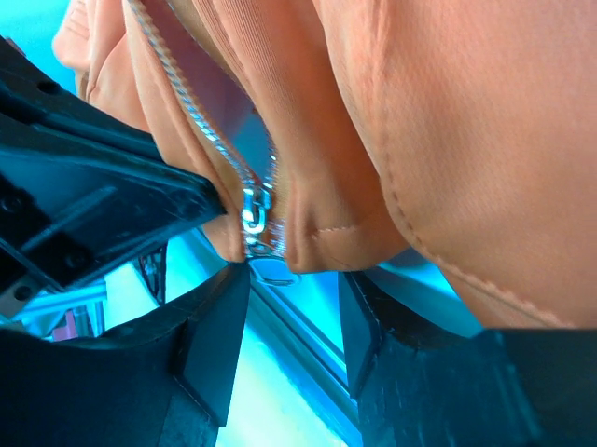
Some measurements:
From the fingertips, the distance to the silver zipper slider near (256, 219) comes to 0.043 m.
